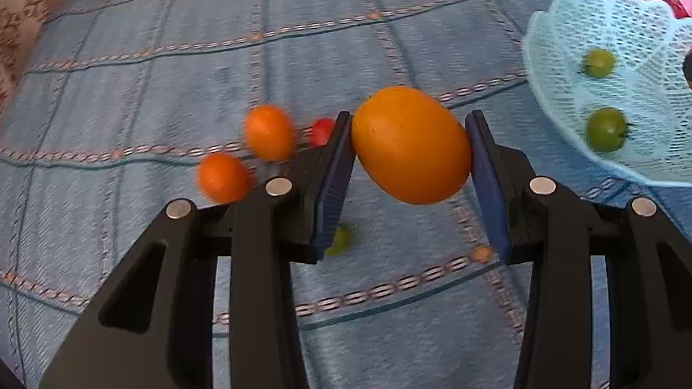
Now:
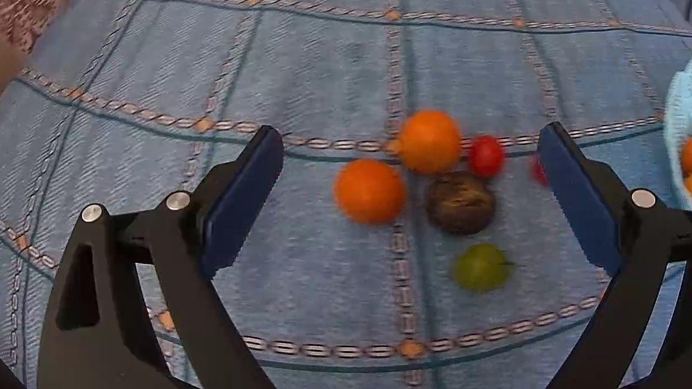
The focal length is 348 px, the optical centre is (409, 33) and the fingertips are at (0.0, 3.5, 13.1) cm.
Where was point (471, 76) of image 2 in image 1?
[323, 72]
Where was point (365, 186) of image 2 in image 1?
[219, 177]
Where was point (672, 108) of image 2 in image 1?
[537, 54]
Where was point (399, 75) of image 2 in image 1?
[258, 85]
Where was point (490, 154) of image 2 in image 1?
[324, 135]
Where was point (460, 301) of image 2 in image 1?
[314, 268]
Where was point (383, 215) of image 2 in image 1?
[235, 198]
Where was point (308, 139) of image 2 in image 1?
[188, 150]
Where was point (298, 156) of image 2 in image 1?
[181, 164]
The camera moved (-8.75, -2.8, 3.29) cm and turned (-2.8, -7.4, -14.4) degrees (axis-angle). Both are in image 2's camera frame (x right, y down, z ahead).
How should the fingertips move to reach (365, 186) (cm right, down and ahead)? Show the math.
Same point in image 1: (219, 177)
Lens distortion: too large to triangulate
Estimated depth ~ 15.4 cm
Right of the camera ~ -2.1 cm
Down from the camera ~ 7.3 cm
From the fingertips = (right, down, depth) - fingertips = (-2.1, 7.3, 15.4) - (0.0, 3.5, 13.1) = (-2.1, 3.8, 2.3) cm
Between the fingers? no
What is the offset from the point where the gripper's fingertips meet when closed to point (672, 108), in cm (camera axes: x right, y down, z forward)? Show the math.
Same point in image 1: (537, 54)
Lens distortion: too large to triangulate
Estimated depth ~ 20.5 cm
Right of the camera ~ 20.1 cm
Down from the camera ~ 5.7 cm
From the fingertips = (right, down, depth) - fingertips = (20.1, 5.7, 20.5) - (0.0, 3.5, 13.1) = (20.1, 2.2, 7.4) cm
Between the fingers? no
